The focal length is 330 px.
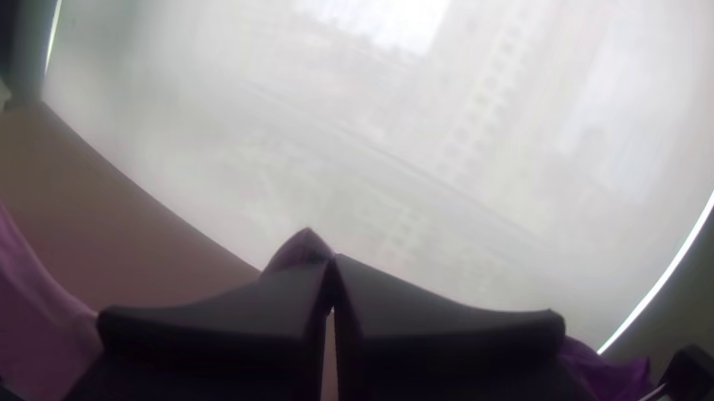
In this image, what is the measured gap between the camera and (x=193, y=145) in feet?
2.074

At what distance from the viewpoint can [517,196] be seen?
1.766 feet

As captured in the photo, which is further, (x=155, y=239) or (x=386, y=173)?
(x=386, y=173)

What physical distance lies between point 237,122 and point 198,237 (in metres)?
0.232

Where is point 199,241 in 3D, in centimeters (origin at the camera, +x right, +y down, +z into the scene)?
(-25.5, 7.0, 49.8)

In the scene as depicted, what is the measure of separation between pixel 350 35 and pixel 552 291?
62.3 centimetres

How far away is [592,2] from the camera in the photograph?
1.232 feet

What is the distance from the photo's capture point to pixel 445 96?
505 millimetres

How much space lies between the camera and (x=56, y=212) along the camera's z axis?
363mm

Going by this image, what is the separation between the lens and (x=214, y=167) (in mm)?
638

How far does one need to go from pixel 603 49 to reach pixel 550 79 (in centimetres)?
12.4

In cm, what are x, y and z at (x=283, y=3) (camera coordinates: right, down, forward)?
(-12.3, -34.1, 49.3)

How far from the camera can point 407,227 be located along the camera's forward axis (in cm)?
60.1

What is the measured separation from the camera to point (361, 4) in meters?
0.472

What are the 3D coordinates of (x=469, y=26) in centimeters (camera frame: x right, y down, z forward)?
(18.4, -27.1, 45.4)

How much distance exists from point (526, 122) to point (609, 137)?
0.173m

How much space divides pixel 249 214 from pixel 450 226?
39.6cm

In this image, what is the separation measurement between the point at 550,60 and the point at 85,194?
0.812 m

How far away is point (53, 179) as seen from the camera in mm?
403
